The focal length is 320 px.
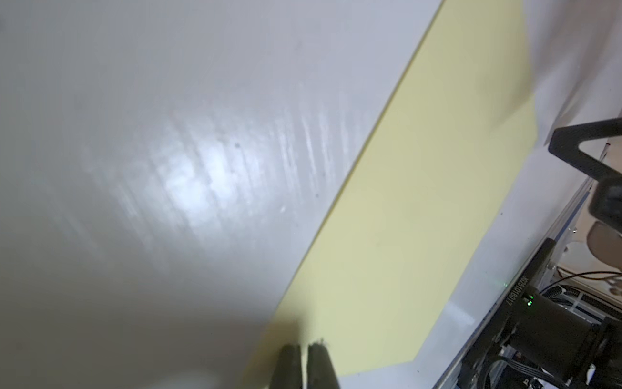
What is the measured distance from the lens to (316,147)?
69 mm

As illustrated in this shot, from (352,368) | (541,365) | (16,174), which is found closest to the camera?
(16,174)

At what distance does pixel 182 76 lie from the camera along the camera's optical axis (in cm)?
4.5

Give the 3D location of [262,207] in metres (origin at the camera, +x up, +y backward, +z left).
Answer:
(-0.002, -0.066, 0.010)

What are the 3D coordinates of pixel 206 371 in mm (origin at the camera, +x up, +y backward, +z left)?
(-39, -77, 25)

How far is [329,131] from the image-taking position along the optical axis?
2.72 inches

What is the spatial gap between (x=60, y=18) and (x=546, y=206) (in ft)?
1.204

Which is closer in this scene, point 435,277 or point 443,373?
point 435,277

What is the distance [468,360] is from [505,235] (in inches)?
5.97

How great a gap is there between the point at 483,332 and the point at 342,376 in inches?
10.61

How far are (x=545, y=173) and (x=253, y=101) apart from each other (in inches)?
10.51

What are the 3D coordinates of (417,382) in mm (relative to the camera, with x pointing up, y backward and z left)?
(-121, -228, -73)

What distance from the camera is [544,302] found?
346mm

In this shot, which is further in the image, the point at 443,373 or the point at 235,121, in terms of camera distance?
the point at 443,373

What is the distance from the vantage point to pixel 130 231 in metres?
0.050

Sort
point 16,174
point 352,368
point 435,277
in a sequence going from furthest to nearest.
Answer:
point 435,277 > point 352,368 > point 16,174

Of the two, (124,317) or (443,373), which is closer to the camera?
(124,317)

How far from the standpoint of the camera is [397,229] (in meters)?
0.111

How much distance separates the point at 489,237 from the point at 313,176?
17.5 centimetres

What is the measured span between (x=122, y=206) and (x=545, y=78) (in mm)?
188

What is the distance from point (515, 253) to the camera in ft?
0.951

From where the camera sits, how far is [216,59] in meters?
0.047

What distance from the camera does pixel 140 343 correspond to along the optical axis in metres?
0.062
